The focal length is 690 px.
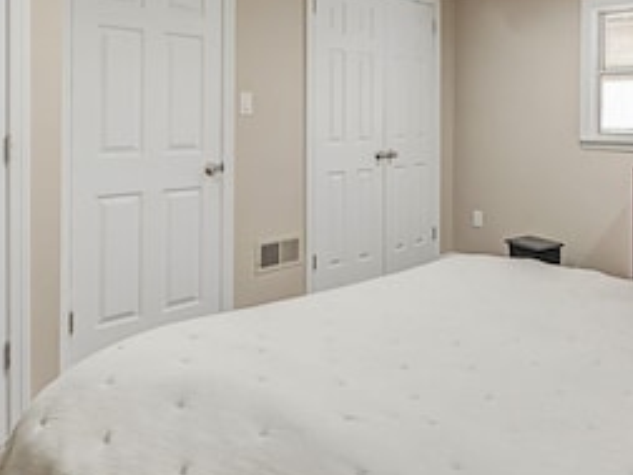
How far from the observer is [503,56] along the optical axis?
4773 mm

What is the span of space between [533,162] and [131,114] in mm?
2735

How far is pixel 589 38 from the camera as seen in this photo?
4.24 m

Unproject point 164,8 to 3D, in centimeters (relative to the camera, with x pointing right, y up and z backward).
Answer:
(-74, 115, -345)

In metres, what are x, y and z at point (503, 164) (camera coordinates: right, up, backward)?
(1.39, 0.54, -4.91)

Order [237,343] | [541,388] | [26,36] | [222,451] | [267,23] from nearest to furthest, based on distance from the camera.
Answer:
[222,451]
[541,388]
[237,343]
[26,36]
[267,23]

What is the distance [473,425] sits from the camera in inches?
53.3

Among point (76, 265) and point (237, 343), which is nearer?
point (237, 343)

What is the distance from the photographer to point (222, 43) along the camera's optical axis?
12.1 feet

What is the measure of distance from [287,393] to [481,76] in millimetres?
3981

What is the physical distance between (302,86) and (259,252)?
1.01 metres

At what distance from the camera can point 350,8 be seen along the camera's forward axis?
4326 mm

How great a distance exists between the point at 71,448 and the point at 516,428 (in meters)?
0.84

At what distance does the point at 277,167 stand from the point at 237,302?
79 centimetres

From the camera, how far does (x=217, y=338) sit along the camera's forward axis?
1884 mm

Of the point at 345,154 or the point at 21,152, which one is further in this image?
the point at 345,154

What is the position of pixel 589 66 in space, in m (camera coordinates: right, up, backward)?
(1.83, 1.13, -4.26)

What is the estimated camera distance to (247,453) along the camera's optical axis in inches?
50.2

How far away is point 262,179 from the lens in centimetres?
405

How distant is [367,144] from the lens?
4.58 m

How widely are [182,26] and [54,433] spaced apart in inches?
96.8

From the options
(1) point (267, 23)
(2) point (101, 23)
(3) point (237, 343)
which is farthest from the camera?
(1) point (267, 23)

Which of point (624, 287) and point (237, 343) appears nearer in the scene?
point (237, 343)
